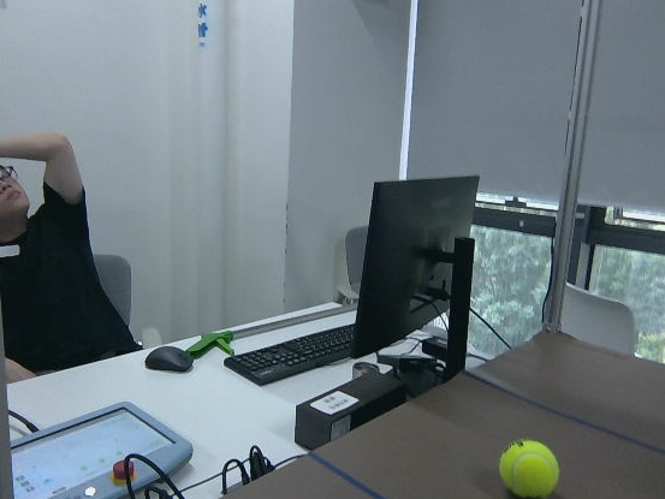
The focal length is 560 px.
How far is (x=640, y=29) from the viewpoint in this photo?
221.7 cm

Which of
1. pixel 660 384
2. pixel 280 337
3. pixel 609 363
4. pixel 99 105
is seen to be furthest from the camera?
pixel 99 105

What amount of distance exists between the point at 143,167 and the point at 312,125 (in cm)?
81.8

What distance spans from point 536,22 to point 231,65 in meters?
1.342

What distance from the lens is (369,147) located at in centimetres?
270.9

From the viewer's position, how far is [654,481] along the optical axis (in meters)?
0.736

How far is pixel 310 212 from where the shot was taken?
8.144 ft

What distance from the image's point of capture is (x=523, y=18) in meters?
2.470

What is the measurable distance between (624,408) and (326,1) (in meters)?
2.019

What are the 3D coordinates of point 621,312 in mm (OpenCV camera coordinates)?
(958, 208, 1865)

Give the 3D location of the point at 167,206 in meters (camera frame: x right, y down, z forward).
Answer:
(-0.796, -0.209, 2.690)

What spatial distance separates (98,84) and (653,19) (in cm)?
226.3

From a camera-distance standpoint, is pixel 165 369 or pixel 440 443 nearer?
pixel 440 443

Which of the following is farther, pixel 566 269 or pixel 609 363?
pixel 566 269

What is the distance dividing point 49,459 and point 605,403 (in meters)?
0.899

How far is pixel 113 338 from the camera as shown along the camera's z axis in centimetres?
168.0

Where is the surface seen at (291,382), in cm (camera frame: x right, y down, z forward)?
(-8.8, 28.7, 119.3)

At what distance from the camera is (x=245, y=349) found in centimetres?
134.7

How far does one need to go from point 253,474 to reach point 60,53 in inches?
82.94

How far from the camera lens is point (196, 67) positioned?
2539 mm

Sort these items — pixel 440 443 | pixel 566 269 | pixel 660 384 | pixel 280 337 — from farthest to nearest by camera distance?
pixel 280 337 > pixel 566 269 > pixel 660 384 > pixel 440 443

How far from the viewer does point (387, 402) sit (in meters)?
1.027

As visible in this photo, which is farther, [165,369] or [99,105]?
[99,105]
